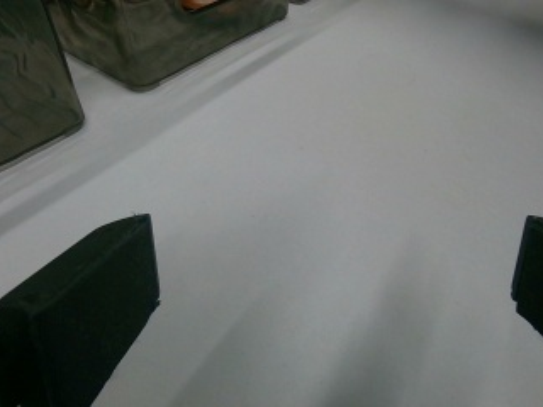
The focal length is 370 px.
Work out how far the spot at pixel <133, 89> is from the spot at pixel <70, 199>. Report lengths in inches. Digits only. 3.1
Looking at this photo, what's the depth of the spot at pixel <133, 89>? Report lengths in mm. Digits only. 210
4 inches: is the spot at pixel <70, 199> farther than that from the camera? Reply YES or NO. YES
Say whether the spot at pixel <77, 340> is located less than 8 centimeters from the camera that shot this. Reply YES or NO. YES
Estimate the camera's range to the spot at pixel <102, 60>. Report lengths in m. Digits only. 0.210
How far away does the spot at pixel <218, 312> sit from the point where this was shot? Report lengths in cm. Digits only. 13.4
